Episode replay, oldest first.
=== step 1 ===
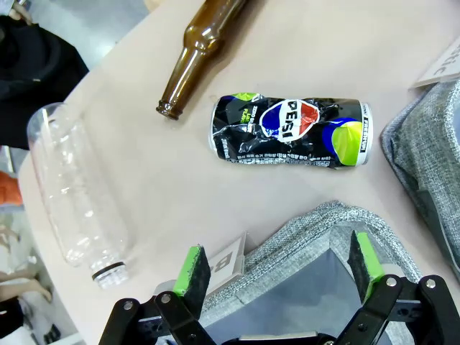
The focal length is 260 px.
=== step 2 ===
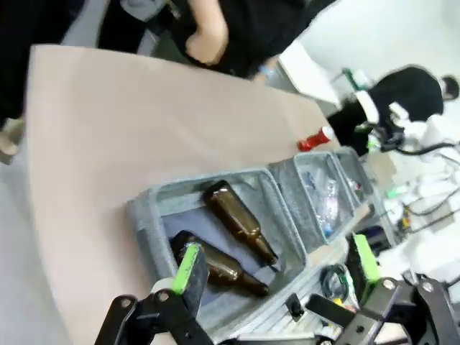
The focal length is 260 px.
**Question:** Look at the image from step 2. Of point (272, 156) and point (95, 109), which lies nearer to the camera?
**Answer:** point (95, 109)

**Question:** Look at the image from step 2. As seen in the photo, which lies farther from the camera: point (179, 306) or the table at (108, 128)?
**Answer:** the table at (108, 128)

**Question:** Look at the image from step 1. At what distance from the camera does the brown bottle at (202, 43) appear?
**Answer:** 23.7 centimeters

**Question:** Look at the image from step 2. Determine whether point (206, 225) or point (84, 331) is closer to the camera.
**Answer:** point (84, 331)

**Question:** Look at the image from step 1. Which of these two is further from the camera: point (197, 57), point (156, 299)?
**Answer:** point (197, 57)

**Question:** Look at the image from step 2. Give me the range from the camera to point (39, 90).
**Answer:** 34.6 centimeters

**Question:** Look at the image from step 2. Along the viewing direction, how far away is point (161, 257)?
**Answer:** 30.2 centimeters

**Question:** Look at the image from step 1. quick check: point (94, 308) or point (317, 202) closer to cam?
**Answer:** point (317, 202)

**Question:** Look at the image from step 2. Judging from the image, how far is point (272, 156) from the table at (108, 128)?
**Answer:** 44.8 centimeters

